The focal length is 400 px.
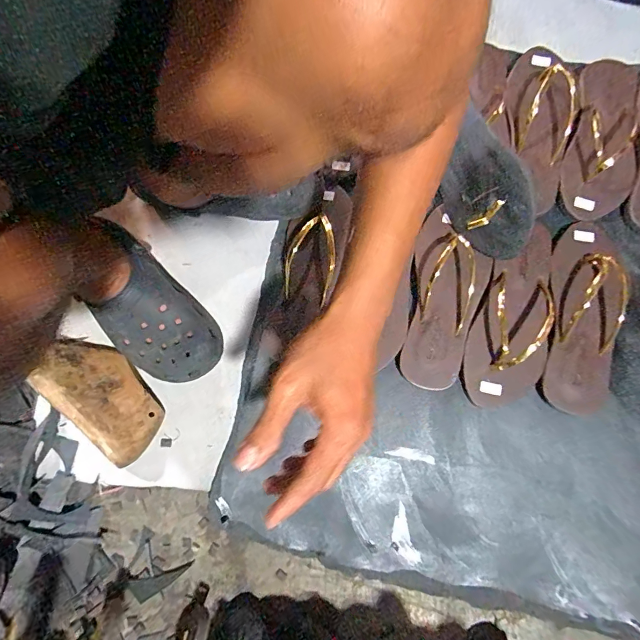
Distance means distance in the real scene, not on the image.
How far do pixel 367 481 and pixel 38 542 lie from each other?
1.226 ft

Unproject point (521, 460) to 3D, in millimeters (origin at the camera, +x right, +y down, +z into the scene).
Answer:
(232, 162, 464)

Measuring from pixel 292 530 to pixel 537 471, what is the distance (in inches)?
11.41

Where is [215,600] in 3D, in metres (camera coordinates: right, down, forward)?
(-0.115, 0.309, 0.442)

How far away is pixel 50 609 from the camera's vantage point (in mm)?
426

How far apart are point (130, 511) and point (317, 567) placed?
9.04 inches

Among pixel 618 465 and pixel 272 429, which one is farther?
pixel 618 465

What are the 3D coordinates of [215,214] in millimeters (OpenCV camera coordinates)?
(-140, -142, 539)

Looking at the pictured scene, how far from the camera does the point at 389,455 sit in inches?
18.36

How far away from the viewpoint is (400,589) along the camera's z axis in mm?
442

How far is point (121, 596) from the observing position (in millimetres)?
448

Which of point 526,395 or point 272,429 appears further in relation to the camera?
point 526,395

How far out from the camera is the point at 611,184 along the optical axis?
0.501 metres

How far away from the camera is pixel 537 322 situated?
1.544 ft

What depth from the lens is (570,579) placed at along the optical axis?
0.435 m

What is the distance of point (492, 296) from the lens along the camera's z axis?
0.465m

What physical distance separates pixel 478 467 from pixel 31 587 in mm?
505

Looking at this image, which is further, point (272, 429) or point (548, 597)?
point (548, 597)

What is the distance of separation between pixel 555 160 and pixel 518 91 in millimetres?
102

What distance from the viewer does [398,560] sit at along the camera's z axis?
0.446 metres

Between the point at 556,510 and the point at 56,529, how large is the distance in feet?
1.862
